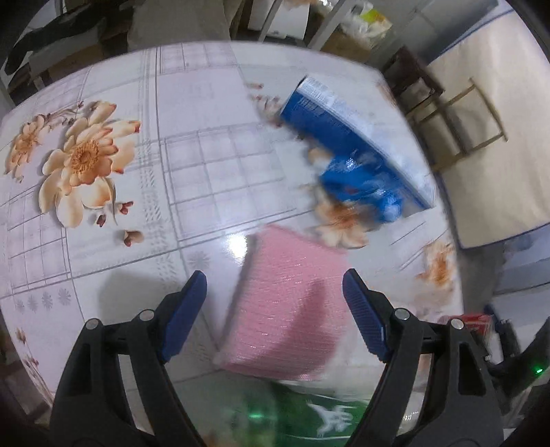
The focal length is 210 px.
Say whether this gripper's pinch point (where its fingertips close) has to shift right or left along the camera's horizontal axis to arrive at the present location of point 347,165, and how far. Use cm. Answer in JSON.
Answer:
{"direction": "right", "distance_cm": 6.2}

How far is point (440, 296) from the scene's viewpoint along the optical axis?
233mm

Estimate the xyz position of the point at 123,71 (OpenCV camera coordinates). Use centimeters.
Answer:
(-18.3, -17.8, 15.5)

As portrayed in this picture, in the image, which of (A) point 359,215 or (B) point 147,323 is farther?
(A) point 359,215

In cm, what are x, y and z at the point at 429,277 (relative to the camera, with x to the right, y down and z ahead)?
(21.5, 8.2, 23.0)

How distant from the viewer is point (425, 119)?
1128 millimetres

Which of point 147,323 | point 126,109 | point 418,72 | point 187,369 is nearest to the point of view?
point 147,323

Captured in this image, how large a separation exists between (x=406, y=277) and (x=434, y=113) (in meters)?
1.505

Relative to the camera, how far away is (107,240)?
0.398ft

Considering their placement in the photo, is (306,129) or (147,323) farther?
(306,129)

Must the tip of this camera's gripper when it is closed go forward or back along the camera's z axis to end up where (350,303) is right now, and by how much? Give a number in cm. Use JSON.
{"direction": "back", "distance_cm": 2.8}

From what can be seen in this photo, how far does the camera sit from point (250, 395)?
0.125 metres

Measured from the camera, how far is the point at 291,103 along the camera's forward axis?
17.9 cm

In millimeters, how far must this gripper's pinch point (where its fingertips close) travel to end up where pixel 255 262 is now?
15

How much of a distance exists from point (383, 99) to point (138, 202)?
15.73 inches

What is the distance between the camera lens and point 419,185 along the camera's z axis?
0.629 feet

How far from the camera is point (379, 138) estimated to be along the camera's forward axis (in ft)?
0.602

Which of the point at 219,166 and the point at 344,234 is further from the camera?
the point at 344,234

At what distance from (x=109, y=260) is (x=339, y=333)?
0.177 metres

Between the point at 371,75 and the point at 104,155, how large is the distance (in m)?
0.458

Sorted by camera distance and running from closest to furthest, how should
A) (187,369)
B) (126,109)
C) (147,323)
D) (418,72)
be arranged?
(147,323) → (187,369) → (126,109) → (418,72)

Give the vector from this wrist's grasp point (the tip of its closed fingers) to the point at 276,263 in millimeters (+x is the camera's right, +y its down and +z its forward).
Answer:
(1, -6, 4)

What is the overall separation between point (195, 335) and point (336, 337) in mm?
101

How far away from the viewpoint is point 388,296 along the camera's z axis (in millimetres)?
195

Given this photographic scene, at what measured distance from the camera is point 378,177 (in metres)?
0.197

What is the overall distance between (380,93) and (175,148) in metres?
0.362

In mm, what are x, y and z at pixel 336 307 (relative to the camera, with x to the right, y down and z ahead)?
(43, 63, 137)
